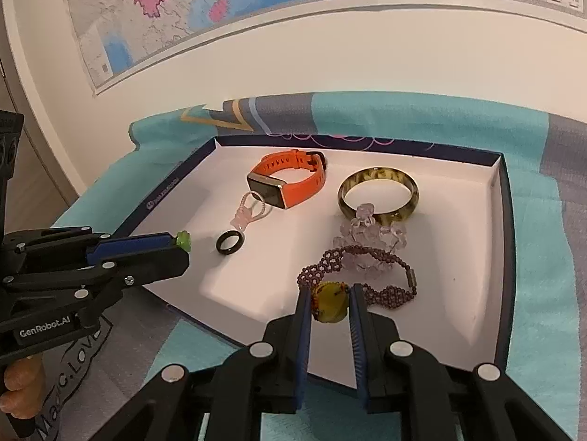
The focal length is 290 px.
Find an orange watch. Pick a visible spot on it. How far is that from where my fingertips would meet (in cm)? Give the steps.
Where the fingertips would meet: pixel (330, 304), depth ≈ 12.9 cm
Orange watch: pixel (280, 193), depth ≈ 21.9 cm
Forward = object depth − fingertip depth = 21.9 − 12.9 = 9.0 cm
Right of the fingertips ≈ -3.8 cm
Down from the fingertips ≈ -6.0 cm
Distance = √(forward² + right² + down²) = √(9.0² + (-3.8)² + (-6.0)²) = 11.5 cm
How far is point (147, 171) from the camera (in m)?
0.36
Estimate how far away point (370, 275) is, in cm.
16.9
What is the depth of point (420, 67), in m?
0.24
